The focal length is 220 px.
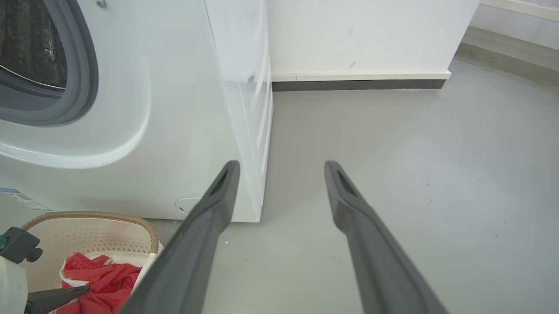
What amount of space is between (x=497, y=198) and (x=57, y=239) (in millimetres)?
1044

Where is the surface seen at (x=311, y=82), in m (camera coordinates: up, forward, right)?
(0.298, 0.882, 0.137)

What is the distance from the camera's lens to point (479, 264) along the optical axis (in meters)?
0.44

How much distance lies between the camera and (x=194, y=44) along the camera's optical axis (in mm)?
199

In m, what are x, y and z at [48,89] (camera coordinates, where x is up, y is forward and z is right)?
(0.116, 0.360, -0.407)

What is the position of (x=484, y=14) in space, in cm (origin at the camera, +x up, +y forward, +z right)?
(74.2, 105.3, 109.0)

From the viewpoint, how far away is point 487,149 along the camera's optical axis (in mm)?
642

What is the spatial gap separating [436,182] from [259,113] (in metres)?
0.52

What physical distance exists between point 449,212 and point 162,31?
2.221ft

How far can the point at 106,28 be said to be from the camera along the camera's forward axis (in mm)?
209

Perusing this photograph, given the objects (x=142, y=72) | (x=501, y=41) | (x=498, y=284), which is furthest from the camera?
(x=501, y=41)

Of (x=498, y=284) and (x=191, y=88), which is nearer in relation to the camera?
(x=191, y=88)

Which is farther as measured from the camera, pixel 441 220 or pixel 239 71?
pixel 441 220

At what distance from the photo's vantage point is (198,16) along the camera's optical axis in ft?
0.59

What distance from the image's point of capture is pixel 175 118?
0.27m

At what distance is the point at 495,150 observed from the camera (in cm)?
63.8

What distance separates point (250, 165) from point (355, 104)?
1.987 ft

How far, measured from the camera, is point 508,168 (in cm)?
59.2

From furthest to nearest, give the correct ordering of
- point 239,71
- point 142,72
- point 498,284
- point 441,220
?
1. point 441,220
2. point 498,284
3. point 239,71
4. point 142,72

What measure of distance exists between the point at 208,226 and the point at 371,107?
852mm

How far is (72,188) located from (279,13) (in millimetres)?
740

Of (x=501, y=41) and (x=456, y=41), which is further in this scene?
(x=501, y=41)

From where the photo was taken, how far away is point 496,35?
41.46 inches
